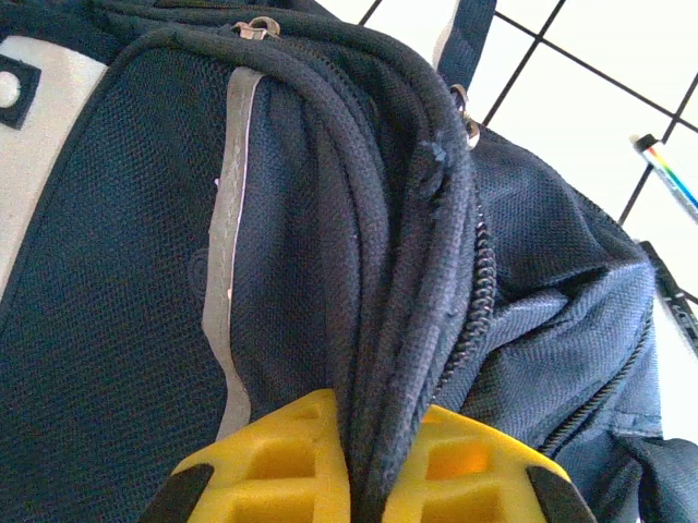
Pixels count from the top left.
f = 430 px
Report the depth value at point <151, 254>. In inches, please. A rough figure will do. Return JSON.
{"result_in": 6}
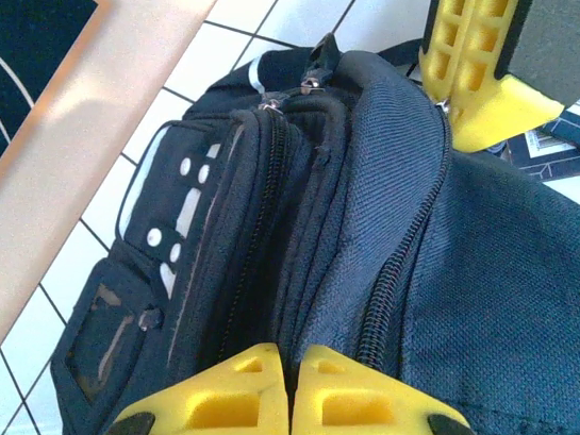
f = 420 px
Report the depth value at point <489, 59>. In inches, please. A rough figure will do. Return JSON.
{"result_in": 6}
